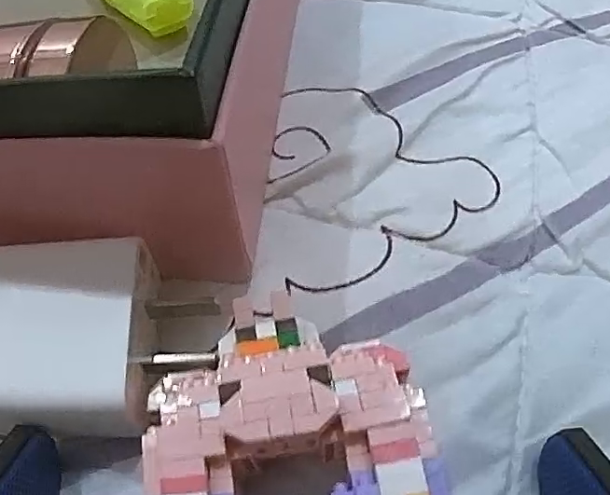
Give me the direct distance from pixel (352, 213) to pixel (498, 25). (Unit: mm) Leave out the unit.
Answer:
96
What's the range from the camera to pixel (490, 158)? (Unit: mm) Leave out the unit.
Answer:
148
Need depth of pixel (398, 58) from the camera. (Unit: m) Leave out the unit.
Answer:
0.17
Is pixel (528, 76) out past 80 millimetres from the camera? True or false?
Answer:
True.
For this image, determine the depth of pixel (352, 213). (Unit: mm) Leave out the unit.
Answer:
140
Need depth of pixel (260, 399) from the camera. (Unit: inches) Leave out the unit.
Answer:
4
